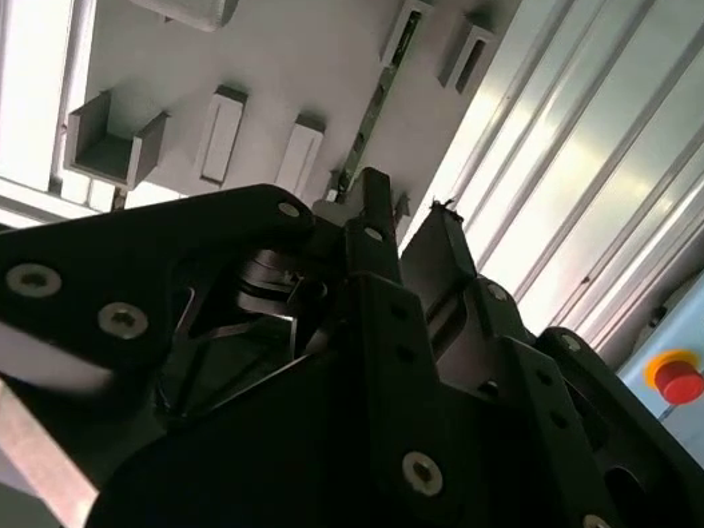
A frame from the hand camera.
Set the gripper width for the red button: how wide is it?
about 2.6 cm
